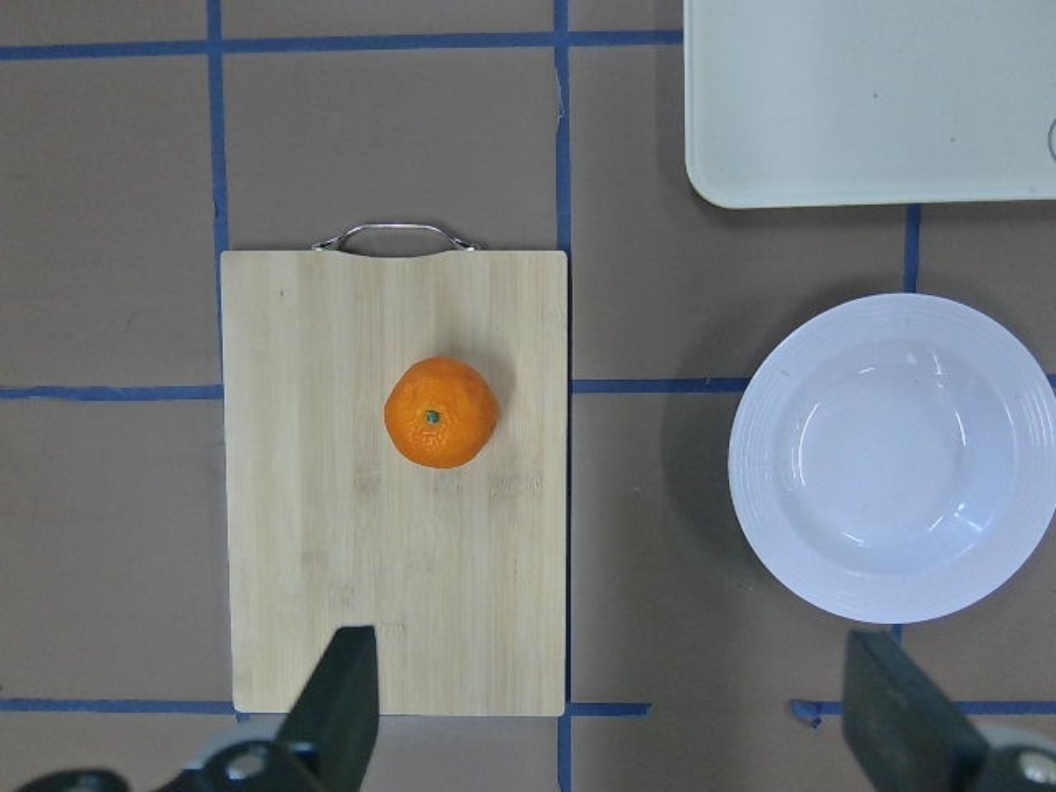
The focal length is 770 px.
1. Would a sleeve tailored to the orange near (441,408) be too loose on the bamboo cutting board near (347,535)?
no
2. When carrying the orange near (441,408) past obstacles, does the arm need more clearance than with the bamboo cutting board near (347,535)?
no
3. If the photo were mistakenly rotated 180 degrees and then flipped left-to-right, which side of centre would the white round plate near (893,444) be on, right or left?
right
